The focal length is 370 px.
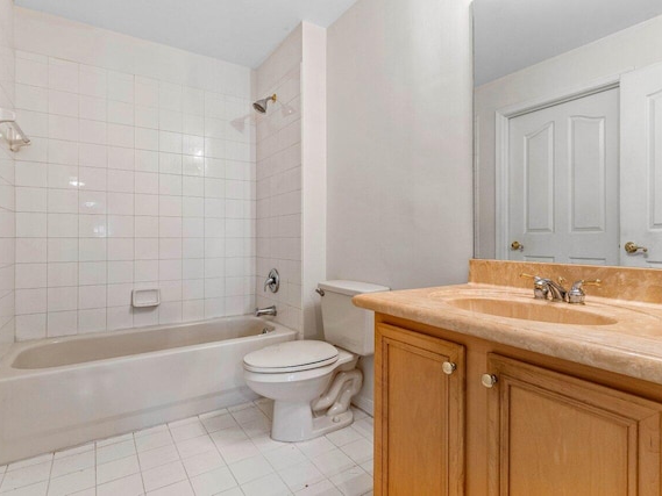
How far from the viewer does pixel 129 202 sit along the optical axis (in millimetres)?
2527

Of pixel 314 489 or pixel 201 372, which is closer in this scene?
pixel 314 489

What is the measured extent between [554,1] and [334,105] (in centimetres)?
129

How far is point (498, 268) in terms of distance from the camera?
139cm

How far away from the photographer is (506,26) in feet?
4.62

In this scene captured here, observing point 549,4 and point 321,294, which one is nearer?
point 549,4

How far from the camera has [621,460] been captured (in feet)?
1.96

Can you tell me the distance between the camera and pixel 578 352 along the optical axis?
2.02 feet

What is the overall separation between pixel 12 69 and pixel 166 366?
74.8 inches

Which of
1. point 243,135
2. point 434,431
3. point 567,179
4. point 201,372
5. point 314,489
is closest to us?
point 434,431

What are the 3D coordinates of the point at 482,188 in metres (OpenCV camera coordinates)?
(0.61, -0.24, 1.48)

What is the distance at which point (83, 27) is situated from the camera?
2.38 metres

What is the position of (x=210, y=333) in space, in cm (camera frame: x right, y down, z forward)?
(-89, 63, 273)

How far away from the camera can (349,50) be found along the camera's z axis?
219 cm

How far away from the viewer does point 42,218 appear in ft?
7.44

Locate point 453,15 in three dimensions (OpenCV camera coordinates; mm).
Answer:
(523, -994, 1569)

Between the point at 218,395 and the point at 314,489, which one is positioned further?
the point at 218,395

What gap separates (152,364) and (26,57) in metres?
1.97

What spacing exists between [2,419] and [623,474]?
221 centimetres

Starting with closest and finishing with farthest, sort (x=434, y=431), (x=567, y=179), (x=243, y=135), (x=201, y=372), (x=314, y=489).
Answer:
(x=434, y=431) → (x=567, y=179) → (x=314, y=489) → (x=201, y=372) → (x=243, y=135)

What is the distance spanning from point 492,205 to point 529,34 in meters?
0.63

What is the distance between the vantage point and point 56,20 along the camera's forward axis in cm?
231

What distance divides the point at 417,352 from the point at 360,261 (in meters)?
1.13
